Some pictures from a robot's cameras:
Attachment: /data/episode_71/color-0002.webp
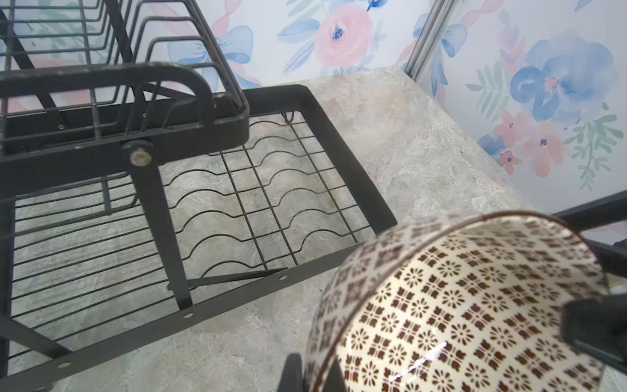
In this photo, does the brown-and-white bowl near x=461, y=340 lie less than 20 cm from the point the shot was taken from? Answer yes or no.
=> Yes.
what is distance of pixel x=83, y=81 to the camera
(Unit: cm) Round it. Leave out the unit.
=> 10
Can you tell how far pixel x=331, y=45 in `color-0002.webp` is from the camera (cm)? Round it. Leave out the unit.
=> 60
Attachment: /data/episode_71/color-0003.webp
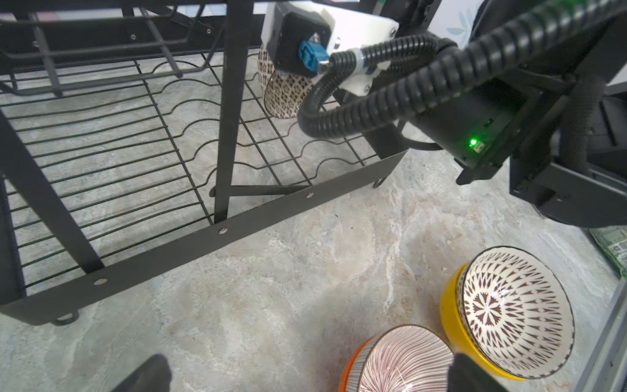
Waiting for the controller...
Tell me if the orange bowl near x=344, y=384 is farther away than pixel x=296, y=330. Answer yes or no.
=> No.
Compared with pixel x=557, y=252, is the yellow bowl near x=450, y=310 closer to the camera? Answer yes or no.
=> Yes.
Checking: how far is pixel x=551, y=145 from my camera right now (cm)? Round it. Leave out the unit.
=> 17
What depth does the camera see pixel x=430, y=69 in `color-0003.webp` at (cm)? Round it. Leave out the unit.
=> 9
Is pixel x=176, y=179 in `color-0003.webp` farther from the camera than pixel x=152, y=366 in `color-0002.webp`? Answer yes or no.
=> Yes.
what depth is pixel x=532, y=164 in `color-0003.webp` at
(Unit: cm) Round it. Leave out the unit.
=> 17
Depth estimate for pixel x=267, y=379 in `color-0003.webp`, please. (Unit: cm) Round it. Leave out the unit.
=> 26
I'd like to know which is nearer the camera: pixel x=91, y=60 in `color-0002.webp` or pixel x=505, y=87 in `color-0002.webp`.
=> pixel x=91, y=60 in `color-0002.webp`
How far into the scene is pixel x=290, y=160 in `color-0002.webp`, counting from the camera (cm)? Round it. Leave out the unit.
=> 46
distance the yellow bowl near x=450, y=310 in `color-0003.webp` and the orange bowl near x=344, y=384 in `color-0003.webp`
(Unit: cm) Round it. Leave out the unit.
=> 14
